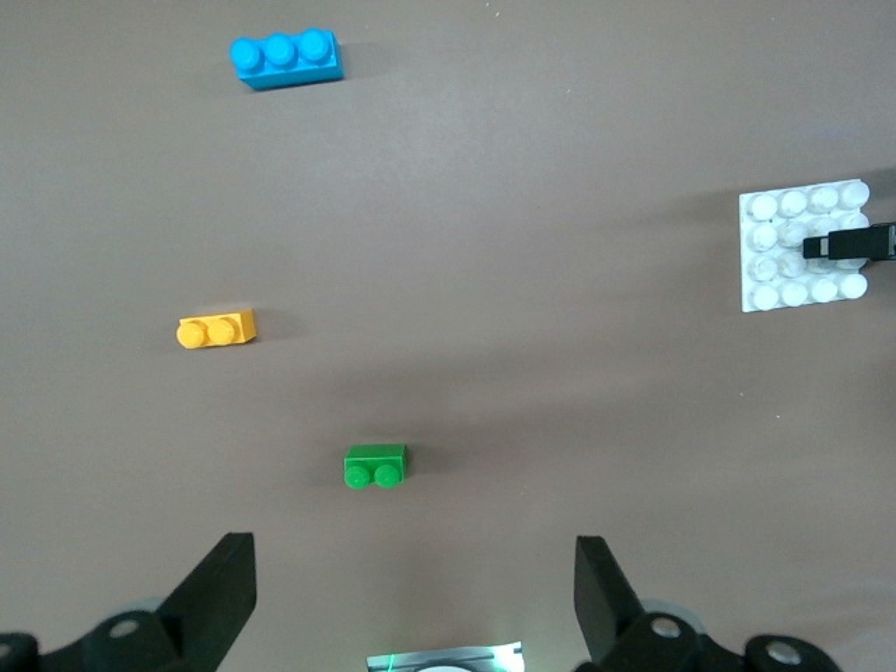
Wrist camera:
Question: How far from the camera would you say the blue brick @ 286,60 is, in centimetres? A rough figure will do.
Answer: 50 centimetres.

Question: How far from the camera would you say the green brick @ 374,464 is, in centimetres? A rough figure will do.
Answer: 58 centimetres.

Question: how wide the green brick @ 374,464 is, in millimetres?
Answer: 65 millimetres.

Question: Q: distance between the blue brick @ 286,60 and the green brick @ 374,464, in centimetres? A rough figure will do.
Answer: 40 centimetres.

